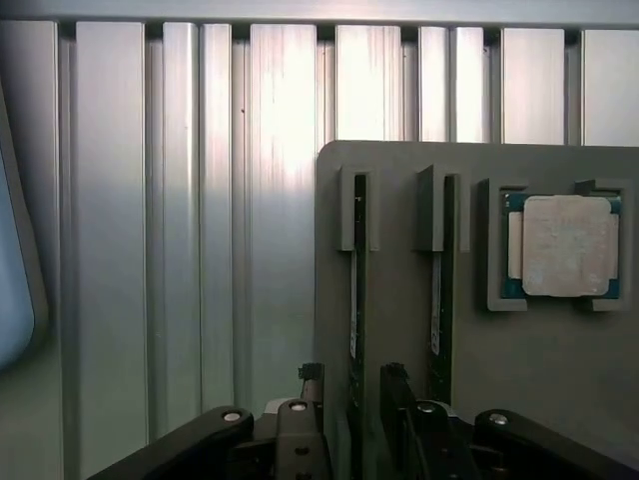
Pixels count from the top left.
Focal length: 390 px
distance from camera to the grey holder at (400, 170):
17.9 cm
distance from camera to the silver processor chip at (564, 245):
16.7 cm
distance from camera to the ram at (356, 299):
16.6 cm
